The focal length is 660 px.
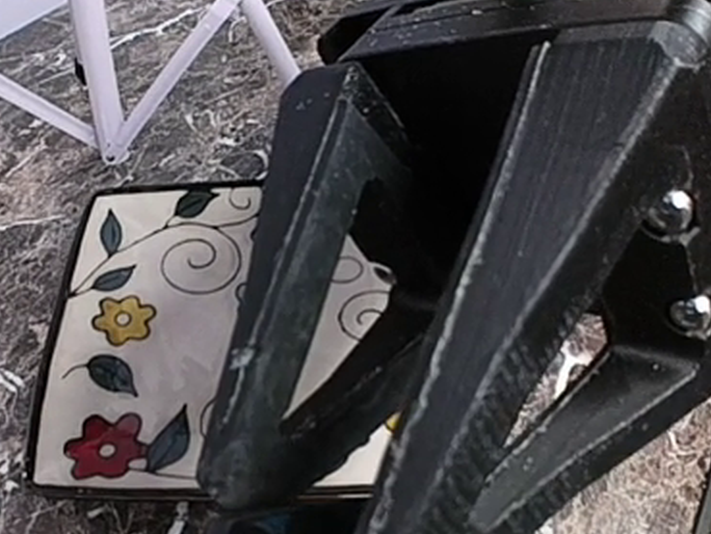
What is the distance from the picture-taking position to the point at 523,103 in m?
0.084

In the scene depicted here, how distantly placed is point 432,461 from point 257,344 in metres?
0.040

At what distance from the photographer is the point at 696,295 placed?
91 millimetres

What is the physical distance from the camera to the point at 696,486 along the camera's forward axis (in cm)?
30.7

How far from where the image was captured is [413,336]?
0.133 m

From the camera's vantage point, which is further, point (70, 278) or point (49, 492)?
point (70, 278)

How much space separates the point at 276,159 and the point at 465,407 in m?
0.062

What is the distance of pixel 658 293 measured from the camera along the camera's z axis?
0.095 meters

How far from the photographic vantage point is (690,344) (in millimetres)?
97

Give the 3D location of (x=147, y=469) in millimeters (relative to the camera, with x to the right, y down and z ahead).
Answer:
(-95, 91, 281)

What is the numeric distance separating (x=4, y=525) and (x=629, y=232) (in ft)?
1.000

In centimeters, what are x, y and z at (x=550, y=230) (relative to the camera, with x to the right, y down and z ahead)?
(2.3, -0.4, 7.5)

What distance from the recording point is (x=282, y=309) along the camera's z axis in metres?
0.105

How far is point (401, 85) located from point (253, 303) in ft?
0.156

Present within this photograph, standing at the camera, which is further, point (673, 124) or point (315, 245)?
point (315, 245)

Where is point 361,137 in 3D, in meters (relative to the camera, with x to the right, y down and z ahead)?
(0.001, -0.023, 0.116)

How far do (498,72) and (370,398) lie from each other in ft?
0.208

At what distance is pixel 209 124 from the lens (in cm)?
48.7

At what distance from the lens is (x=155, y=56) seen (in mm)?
557

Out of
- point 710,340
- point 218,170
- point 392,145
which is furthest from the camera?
point 218,170

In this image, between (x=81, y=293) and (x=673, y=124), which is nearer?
(x=673, y=124)

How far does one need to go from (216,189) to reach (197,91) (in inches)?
5.99

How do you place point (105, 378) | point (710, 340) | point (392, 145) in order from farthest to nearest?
point (105, 378)
point (392, 145)
point (710, 340)
